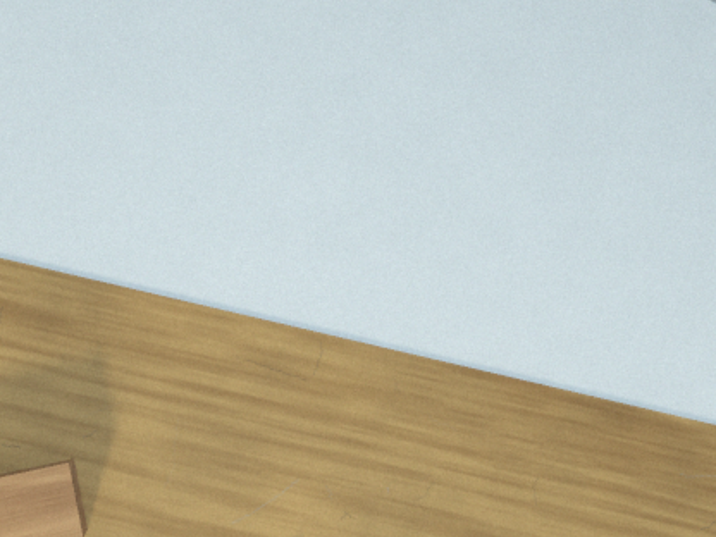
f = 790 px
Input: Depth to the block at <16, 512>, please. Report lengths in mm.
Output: ~253 millimeters.
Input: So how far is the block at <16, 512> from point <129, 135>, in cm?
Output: ~14.7 centimeters.
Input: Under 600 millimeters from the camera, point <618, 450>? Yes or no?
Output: Yes.
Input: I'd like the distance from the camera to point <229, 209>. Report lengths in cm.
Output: ~30.5 centimeters.
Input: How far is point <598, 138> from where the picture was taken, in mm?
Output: ~347 millimeters.
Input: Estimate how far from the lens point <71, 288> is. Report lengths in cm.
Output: ~28.5 centimeters.
